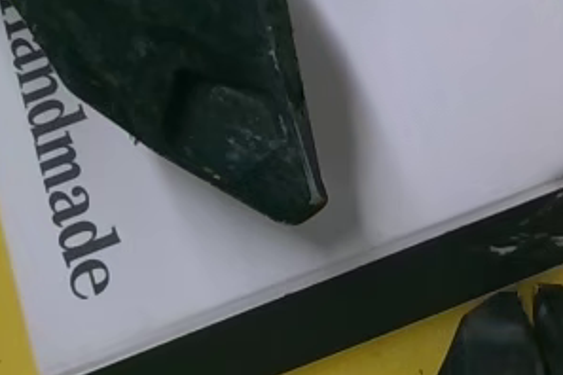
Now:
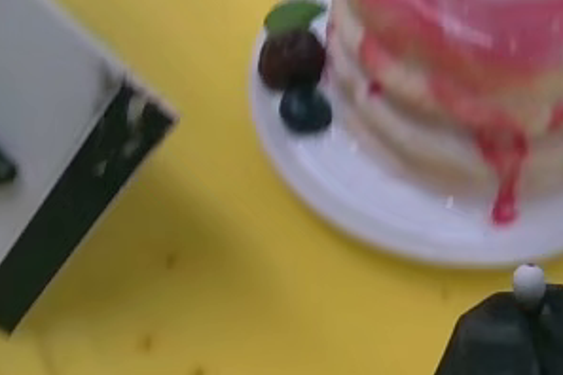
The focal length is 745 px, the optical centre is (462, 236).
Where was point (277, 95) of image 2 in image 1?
out of view
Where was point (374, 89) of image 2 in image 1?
out of view
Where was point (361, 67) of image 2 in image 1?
out of view
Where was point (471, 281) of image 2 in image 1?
out of view
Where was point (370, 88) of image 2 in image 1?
out of view
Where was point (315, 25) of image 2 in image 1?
out of view
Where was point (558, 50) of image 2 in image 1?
out of view
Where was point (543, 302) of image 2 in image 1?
on the gripper
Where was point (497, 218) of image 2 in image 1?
out of view
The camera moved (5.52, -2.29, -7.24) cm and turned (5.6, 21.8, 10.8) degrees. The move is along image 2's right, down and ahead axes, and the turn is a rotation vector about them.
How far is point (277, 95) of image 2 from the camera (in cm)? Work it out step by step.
Match in image 1: out of view, so can't triangulate
Depth by eye ≈ 20.9 cm
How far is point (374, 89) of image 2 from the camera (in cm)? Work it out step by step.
Match in image 1: out of view, so can't triangulate
Depth by eye ≈ 18.5 cm
